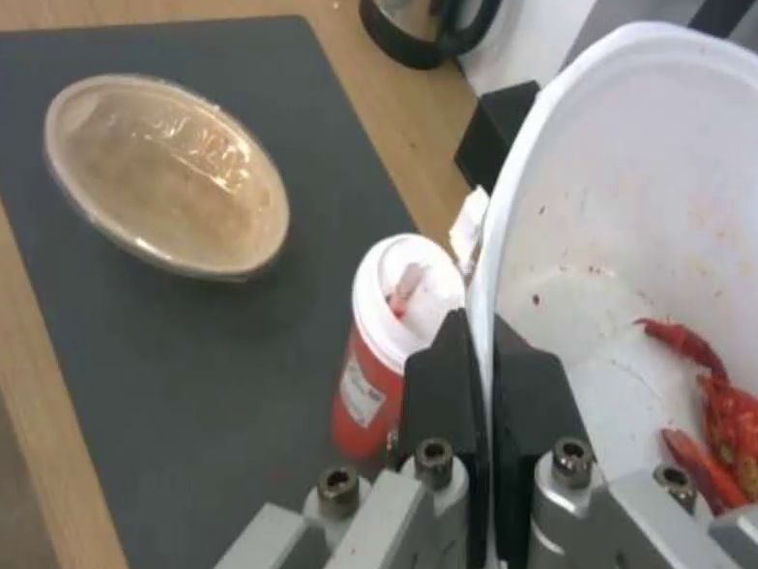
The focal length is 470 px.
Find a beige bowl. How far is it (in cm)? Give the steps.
Pixel: (160, 168)
Edges: (125, 249), (205, 101)
Apparent span = √((205 − 125)² + (249 − 101)²) = 168 px
Real span ≈ 15.1 cm
Depth = focal length × real span ÷ apparent span = 470 × 15.1 ÷ 168 = 42.2 cm
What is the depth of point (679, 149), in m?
0.18
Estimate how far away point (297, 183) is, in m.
0.57
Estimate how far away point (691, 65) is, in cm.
16.6
